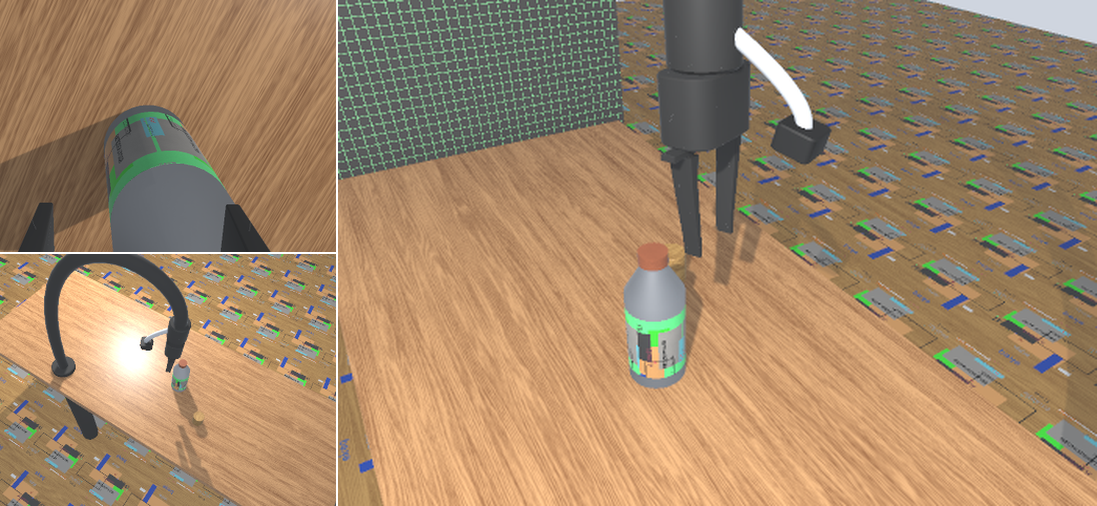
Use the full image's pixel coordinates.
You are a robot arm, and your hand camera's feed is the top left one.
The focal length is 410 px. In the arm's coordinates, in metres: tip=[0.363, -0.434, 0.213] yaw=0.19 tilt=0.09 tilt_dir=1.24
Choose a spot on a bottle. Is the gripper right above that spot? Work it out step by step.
Bottle: pixel (166, 209)
Where the gripper would land: (109, 83)
Offset right in the image ≈ 0.018 m
Offset up in the image ≈ -0.025 m
Image right, in the arm's axes = (cos(yaw), sin(yaw)) = (cos(0.19), sin(0.19)) = (0.982, 0.189)
Image up, in the arm's axes = (-sin(yaw), cos(yaw)) = (-0.189, 0.982)
Move = offset right × image right + offset up × image up = 0.018 × (0.982, 0.189) + (-0.025) × (-0.189, 0.982) = (0.022, -0.021) m
Goal = tip + move = (0.363, -0.434) + (0.022, -0.021) = (0.385, -0.455) m
Length of the move = √(0.022² + (-0.021)²) = 0.030 m
Lined up (within 0.02 m)? 0.030 ≥ 0.02, so no
